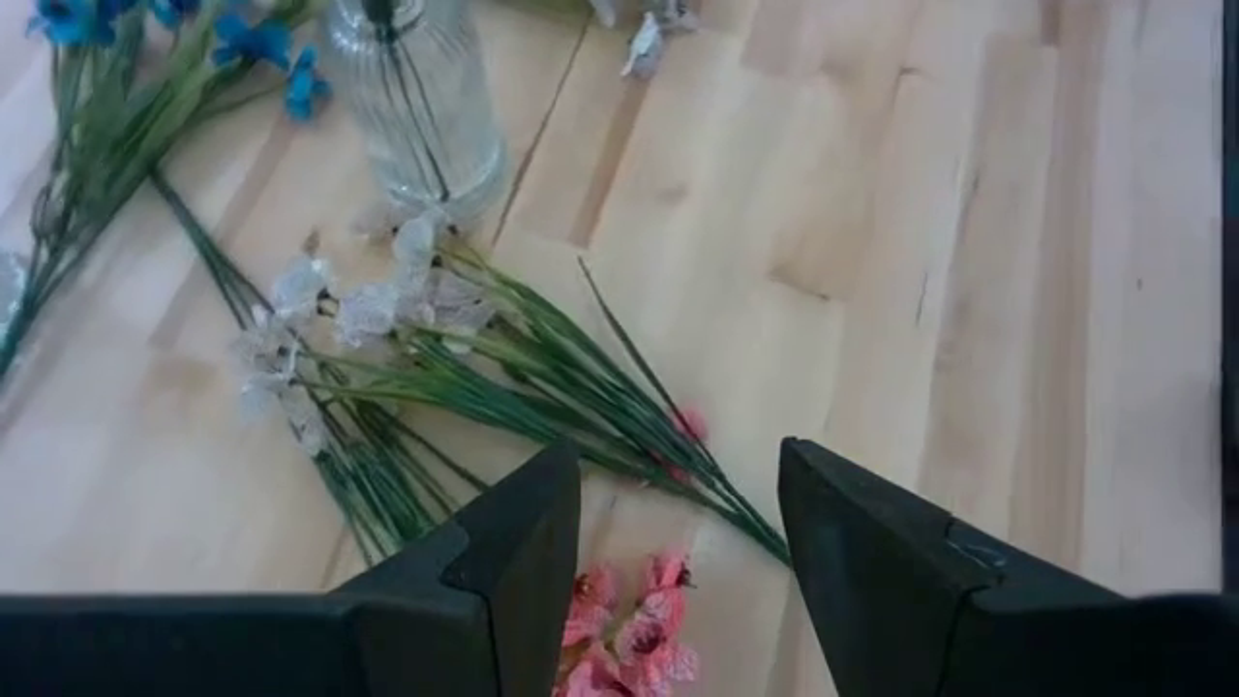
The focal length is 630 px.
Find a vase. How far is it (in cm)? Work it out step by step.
Position in the image: (407, 70)
Edges: (361, 123), (487, 92)
Span in the image = sqrt((487 - 361)**2 + (123 - 92)**2) = 130 px
Real span ~ 5.2 cm
Depth = focal length * real span / span in the image = 630 * 5.2 / 130 = 25.2 cm
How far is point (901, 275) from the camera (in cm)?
31.6
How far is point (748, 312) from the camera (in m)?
0.305
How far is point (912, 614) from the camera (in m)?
0.066
